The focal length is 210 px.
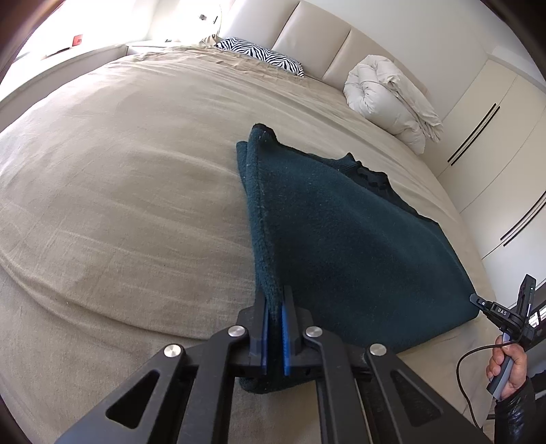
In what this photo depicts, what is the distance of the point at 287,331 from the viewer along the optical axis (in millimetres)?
78

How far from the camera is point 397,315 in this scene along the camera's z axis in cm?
16.8

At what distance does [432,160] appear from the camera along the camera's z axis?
1.68 meters

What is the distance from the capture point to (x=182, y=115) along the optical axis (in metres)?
0.22

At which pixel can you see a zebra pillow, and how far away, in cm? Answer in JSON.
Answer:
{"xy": [263, 56], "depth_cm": 95.1}

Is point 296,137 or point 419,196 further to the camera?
point 419,196

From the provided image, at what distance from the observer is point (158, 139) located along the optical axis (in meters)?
0.17

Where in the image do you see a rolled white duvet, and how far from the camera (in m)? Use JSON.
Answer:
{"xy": [389, 99], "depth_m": 0.873}

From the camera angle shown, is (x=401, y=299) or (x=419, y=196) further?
(x=419, y=196)

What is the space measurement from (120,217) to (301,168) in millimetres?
177

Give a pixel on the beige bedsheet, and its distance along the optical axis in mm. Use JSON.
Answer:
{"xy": [119, 205], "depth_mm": 115}

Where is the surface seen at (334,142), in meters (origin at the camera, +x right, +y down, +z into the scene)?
(0.124, -0.189, 0.392)

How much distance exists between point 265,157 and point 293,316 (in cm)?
15.6

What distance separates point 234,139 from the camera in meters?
0.23

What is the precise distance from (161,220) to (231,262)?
0.06 meters

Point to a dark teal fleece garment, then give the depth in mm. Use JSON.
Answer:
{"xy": [341, 239], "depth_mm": 178}

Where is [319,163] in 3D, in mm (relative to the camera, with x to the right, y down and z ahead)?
(55, -87, 244)

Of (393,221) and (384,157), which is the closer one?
(393,221)

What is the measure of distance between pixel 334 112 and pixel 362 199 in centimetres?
61.8

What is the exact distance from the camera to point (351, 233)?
188 mm

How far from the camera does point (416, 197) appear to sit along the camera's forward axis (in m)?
0.48
